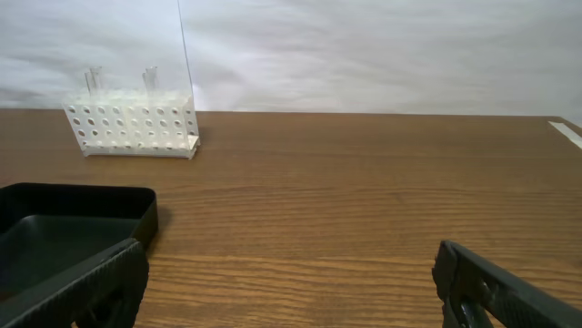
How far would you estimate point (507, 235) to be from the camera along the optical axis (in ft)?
1.083

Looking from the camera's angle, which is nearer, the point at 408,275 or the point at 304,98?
the point at 408,275

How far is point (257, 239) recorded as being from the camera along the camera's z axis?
325 millimetres

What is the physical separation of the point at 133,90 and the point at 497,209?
21.45 inches

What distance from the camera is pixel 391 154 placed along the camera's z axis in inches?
18.89

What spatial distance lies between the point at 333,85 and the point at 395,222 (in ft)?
1.107

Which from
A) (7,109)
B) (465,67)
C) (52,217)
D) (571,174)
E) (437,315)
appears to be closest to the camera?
(437,315)

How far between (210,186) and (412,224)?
0.261 m

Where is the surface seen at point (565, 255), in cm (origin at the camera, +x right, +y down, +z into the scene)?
(28.4, 9.2, 30.6)

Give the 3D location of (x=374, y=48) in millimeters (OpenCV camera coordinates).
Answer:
(155, -221, 552)

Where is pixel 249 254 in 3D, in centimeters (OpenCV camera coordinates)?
(-4.3, 9.0, 30.6)

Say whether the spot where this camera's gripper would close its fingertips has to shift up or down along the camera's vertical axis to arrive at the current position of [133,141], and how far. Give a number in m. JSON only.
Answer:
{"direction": "up", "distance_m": 0.068}

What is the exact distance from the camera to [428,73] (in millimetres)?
572

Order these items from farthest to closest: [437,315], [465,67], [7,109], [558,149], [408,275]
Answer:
1. [7,109]
2. [465,67]
3. [558,149]
4. [408,275]
5. [437,315]

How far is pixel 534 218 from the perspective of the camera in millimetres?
353

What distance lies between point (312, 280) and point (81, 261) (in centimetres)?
23.3

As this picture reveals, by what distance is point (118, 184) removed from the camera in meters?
0.408

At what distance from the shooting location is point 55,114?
0.599 meters

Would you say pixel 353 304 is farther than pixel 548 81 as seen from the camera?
No

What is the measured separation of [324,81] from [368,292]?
428 millimetres

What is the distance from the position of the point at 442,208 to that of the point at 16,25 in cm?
77.1

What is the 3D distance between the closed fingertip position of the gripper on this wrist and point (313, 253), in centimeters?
22.0

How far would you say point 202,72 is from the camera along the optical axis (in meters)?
0.583

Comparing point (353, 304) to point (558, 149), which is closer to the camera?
point (353, 304)

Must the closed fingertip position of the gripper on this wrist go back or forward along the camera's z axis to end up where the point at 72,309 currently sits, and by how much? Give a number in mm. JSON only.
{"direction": "back", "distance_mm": 32}

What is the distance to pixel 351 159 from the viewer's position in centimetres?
46.3

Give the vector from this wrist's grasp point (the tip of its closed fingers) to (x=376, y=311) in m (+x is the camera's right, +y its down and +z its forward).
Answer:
(0.073, 0.095, 0.157)
